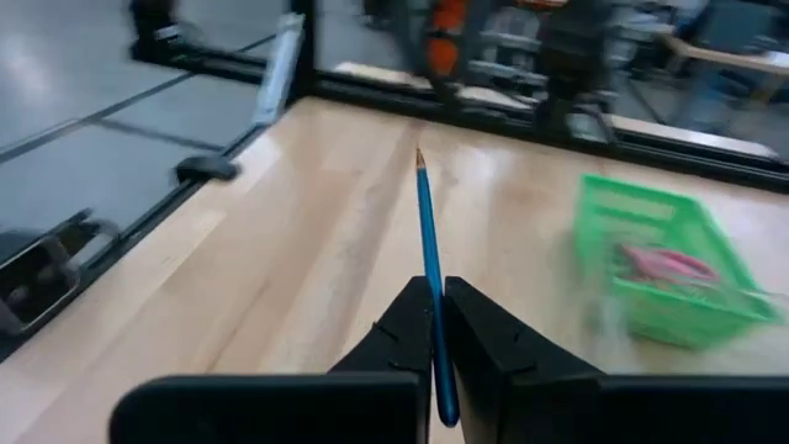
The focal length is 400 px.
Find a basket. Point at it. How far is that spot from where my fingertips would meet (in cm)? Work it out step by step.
Where the fingertips would meet: pixel (435, 291), depth ≈ 10.9 cm
Basket: pixel (683, 320), depth ≈ 27.4 cm
Ahead = object depth − fingertip depth = 27.4 − 10.9 = 16.5 cm
Right of the fingertips ≈ 18.9 cm
Down from the fingertips ≈ 4.9 cm
Total distance = √(ahead² + right² + down²) = √(16.5² + 18.9² + 4.9²) = 25.6 cm
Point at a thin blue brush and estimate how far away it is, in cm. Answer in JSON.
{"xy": [441, 364], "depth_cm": 8.4}
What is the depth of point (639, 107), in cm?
340.9
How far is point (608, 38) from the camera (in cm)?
47.2
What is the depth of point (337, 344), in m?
0.268
